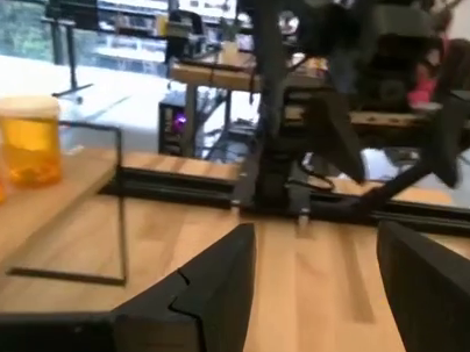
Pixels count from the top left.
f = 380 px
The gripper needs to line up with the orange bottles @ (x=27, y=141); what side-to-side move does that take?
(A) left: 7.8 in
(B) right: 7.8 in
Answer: (A)
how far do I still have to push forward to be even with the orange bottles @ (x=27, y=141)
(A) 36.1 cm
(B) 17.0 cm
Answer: (B)
